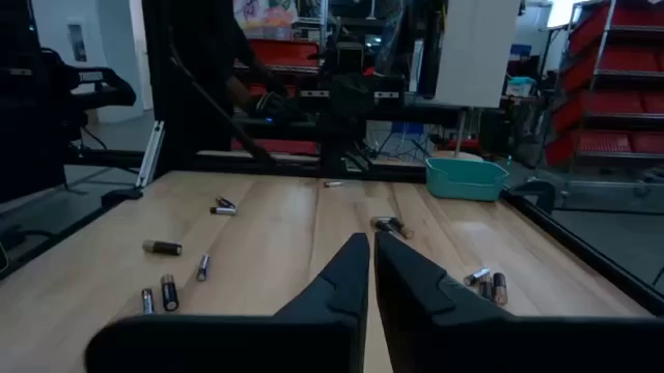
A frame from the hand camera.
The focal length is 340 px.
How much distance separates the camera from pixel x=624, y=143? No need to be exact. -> About 270 centimeters.
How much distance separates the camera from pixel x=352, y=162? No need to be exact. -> About 78 centimeters.
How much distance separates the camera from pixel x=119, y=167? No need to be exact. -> About 75 centimeters.
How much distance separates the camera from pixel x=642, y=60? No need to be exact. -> About 239 centimeters.
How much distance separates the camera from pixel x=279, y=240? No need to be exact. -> About 48 centimeters.
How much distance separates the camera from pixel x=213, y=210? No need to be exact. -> About 55 centimeters.
